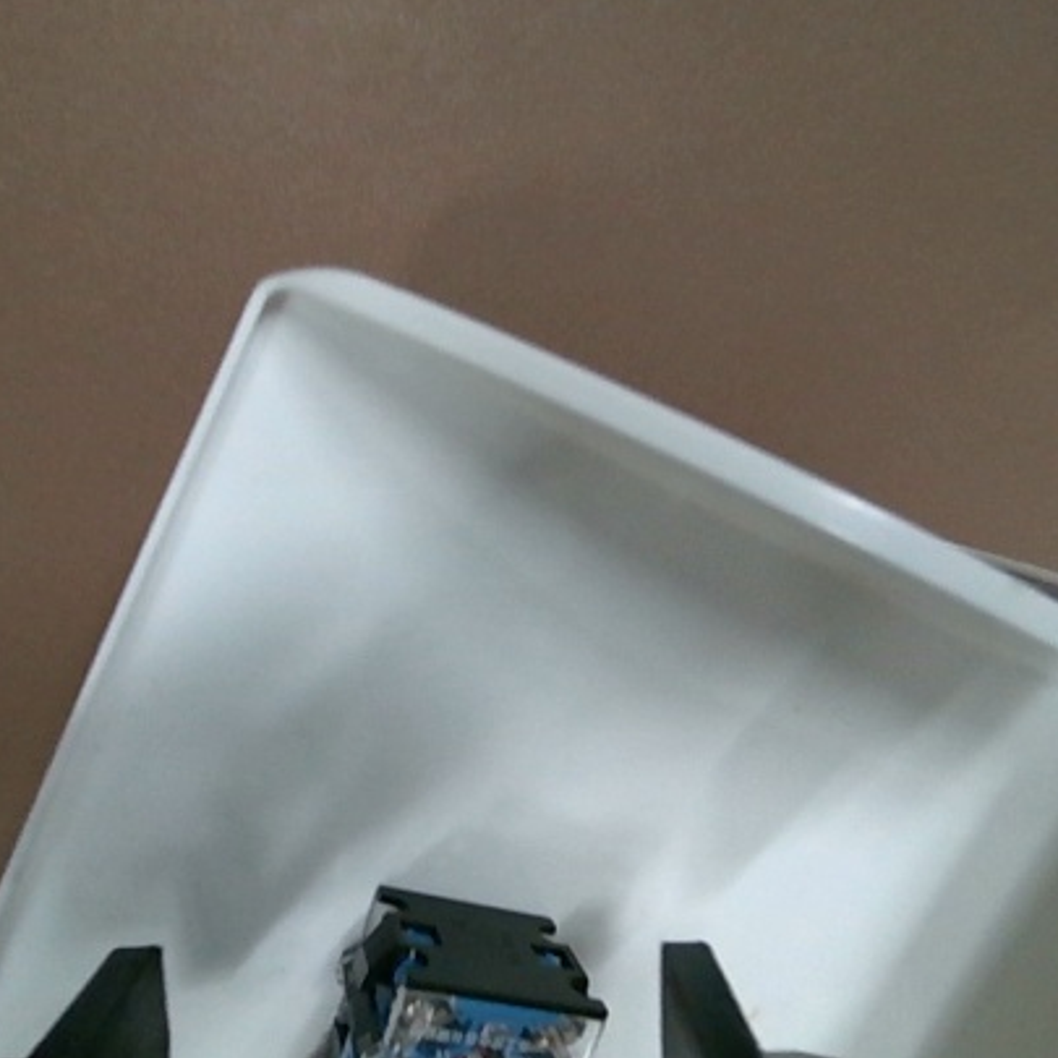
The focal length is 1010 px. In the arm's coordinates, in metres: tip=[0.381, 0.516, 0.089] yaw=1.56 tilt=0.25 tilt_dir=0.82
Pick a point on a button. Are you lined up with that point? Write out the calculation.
Button: pixel (471, 1048)
Spot straight below the gripper: (412, 975)
Offset right in the image ≈ 0.007 m
Offset up in the image ≈ -0.003 m
Image right, in the arm's axes = (cos(yaw), sin(yaw)) = (cos(1.56), sin(1.56)) = (0.011, 1.000)
Image up, in the arm's axes = (-sin(yaw), cos(yaw)) = (-1.000, 0.011)
Move = offset right · image right + offset up · image up = 0.007 · (0.011, 1.000) + (-0.003) · (-1.000, 0.011) = (0.003, 0.007) m
Goal = tip + move = (0.381, 0.516) + (0.003, 0.007) = (0.384, 0.523) m
Length of the move = √(0.003² + 0.007²) = 0.008 m
Lined up (within 0.02 m)? 0.008 < 0.02, so yes
